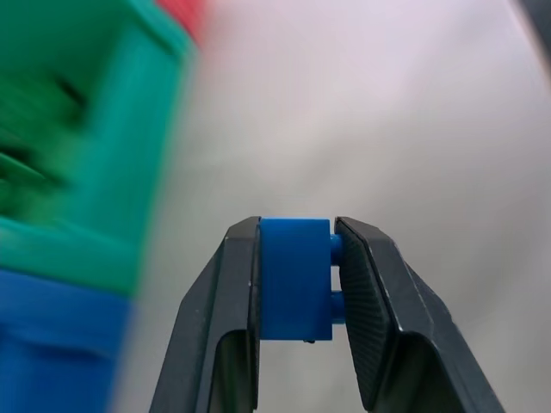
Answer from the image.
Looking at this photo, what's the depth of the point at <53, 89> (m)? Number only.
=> 0.19
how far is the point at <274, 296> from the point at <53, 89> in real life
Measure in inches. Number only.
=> 7
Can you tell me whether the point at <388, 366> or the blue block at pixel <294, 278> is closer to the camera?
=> point at <388, 366>
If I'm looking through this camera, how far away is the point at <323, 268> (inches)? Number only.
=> 3
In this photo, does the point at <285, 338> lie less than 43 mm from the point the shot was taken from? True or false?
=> false
